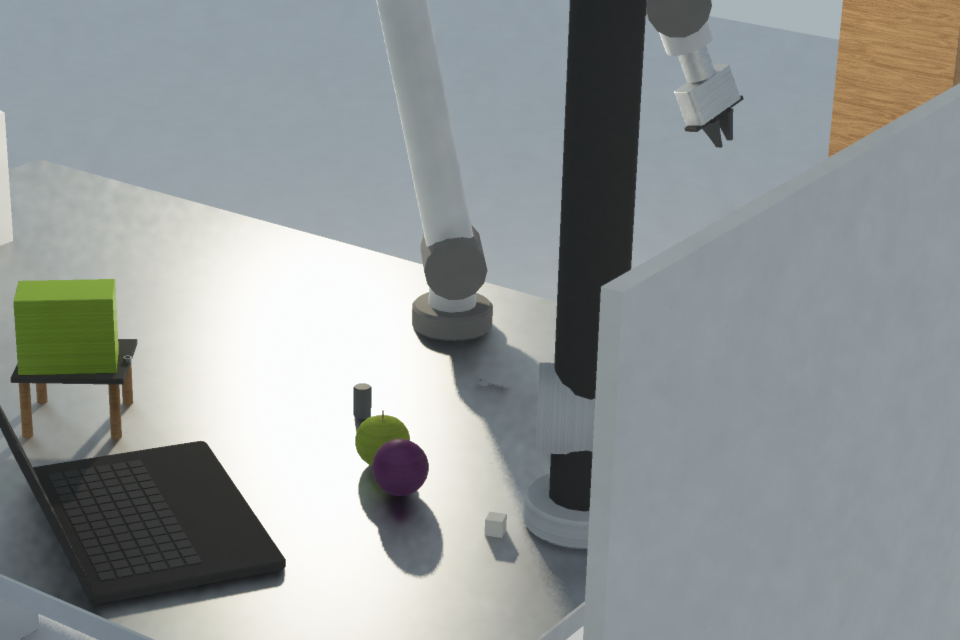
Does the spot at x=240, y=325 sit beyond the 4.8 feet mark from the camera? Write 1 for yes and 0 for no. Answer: 1
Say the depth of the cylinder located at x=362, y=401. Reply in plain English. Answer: The z-distance from the camera to the cylinder located at x=362, y=401 is 8.5 feet.
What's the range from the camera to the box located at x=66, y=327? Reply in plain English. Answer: From the lens, the box located at x=66, y=327 is about 8.1 feet away.
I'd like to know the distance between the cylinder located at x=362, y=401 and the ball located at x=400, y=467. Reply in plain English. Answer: The 3D distance between the cylinder located at x=362, y=401 and the ball located at x=400, y=467 comes to 0.8 feet.
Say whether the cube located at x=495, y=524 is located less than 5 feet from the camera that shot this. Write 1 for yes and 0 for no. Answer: 0
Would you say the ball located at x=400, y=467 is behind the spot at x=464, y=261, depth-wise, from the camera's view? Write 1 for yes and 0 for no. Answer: 0
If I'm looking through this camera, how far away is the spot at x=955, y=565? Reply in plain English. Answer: From where the picture was taken, the spot at x=955, y=565 is about 8.3 feet away.
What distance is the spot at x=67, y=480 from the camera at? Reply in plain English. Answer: The spot at x=67, y=480 appears at a camera distance of 7.9 feet.
